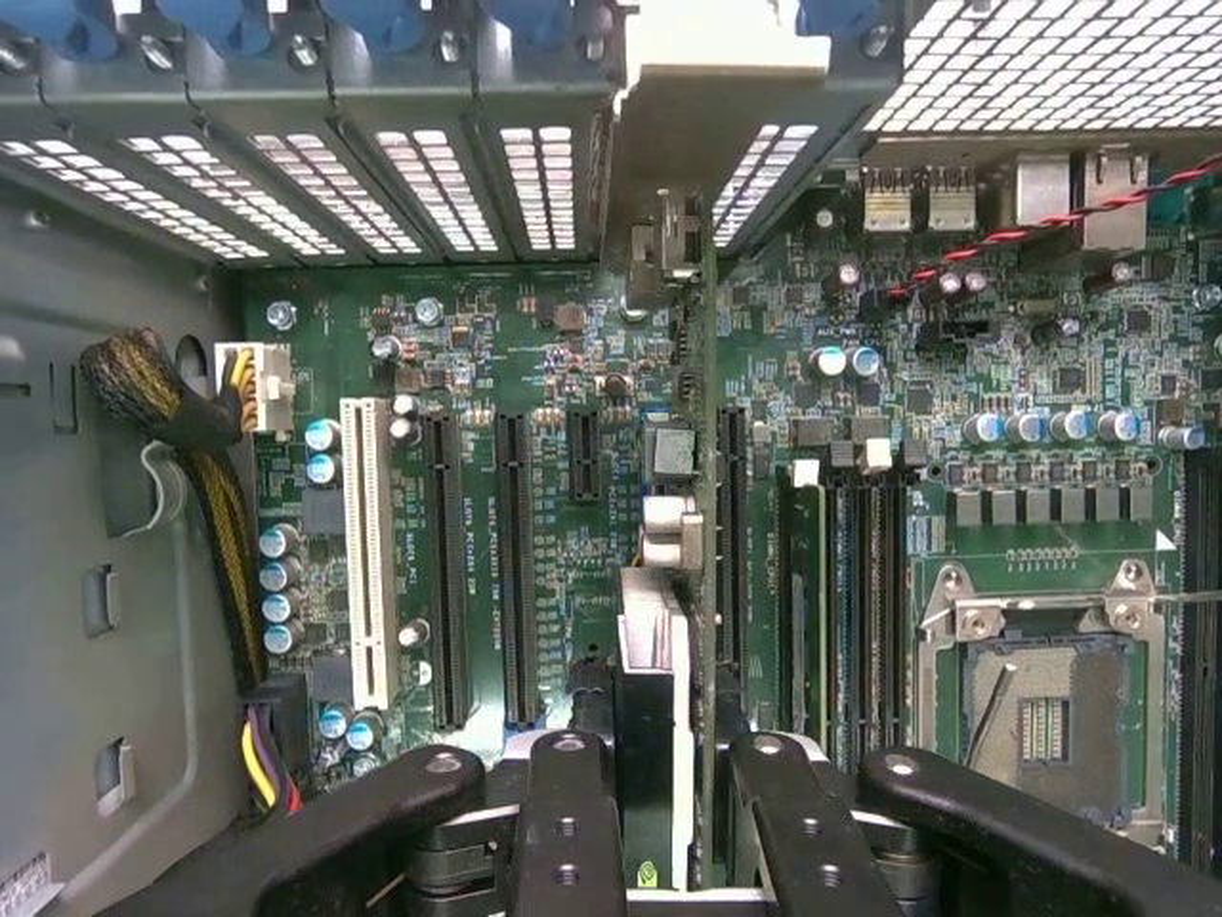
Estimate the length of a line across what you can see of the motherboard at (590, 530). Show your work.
Physical size ≈ 27.3 cm
Endpoints: (262, 530), (1194, 530)
Apparent size = 1194 − 262 = 932 px
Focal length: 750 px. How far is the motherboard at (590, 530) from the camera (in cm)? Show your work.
Distance from the camera = focal length × physical size ÷ apparent size = 750 × 27.3 ÷ 932 = 22.0 cm
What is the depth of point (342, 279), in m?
0.213
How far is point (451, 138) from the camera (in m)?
0.123
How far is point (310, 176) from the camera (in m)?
0.140
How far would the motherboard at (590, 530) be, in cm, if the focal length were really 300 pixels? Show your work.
Distance from the camera = focal length × physical size ÷ apparent size = 300 × 27.3 ÷ 932 = 8.8 cm
